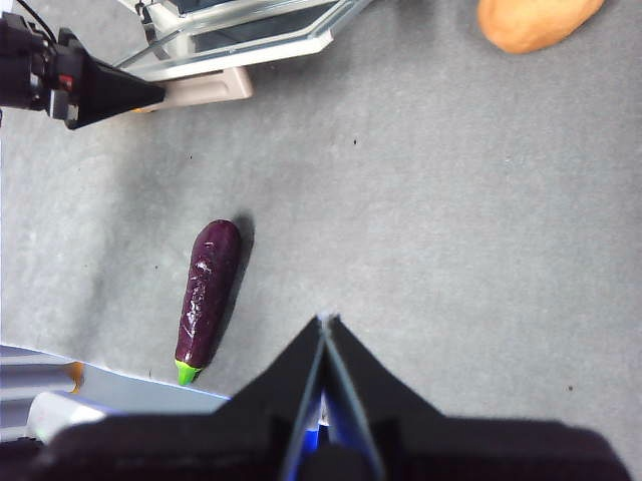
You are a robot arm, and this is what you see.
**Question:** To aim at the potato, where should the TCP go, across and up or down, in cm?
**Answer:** right: 14.7cm and up: 10.2cm

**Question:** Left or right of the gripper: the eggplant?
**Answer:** left

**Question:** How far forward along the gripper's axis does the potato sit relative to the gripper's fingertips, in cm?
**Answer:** approx. 24.5cm

